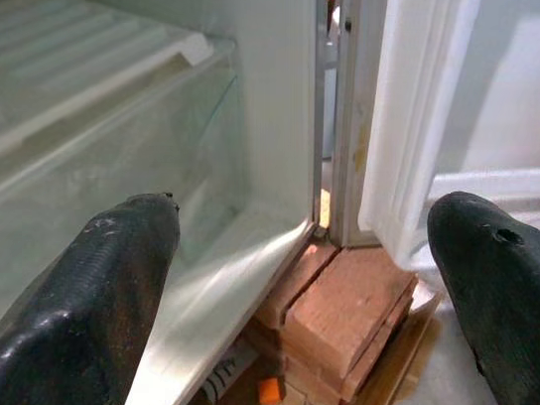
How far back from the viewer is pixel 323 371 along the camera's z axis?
1.693ft

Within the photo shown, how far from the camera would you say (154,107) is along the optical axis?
0.335 meters

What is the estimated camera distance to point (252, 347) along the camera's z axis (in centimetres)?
63.1

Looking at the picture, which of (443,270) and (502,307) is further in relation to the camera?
(443,270)

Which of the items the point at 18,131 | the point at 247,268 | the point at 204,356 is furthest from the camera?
the point at 247,268

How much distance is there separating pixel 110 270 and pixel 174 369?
0.364 metres

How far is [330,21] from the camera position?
33.0 centimetres

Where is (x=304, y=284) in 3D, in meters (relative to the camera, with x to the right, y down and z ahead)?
(0.045, 0.106, 0.516)

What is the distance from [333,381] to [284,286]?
139 mm

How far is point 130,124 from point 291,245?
0.833 ft

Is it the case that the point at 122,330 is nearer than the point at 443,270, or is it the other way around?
the point at 122,330

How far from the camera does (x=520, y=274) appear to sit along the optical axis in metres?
0.066

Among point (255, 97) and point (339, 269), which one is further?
point (339, 269)

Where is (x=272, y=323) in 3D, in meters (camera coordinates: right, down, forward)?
(0.004, 0.158, 0.526)

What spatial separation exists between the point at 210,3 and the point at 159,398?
367 millimetres

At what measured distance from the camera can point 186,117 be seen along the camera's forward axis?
0.375 metres

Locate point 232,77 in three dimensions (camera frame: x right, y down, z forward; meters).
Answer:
(-0.037, -0.126, 0.403)

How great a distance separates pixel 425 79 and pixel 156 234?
0.256 m

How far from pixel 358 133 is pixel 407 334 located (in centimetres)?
38.2

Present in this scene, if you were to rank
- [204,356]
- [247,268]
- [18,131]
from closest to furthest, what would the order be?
1. [18,131]
2. [204,356]
3. [247,268]

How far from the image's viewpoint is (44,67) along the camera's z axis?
0.291 m

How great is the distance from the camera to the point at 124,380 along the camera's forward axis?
7.3 cm

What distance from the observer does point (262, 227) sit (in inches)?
20.13
